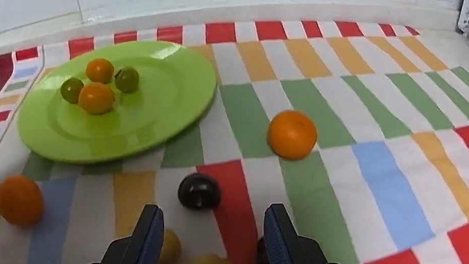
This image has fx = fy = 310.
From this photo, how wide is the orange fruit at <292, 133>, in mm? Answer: I'd estimate 39 millimetres.
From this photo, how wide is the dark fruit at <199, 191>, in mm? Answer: I'd estimate 29 millimetres.
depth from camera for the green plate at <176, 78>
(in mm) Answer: The camera is 341 millimetres from the green plate at <176, 78>.
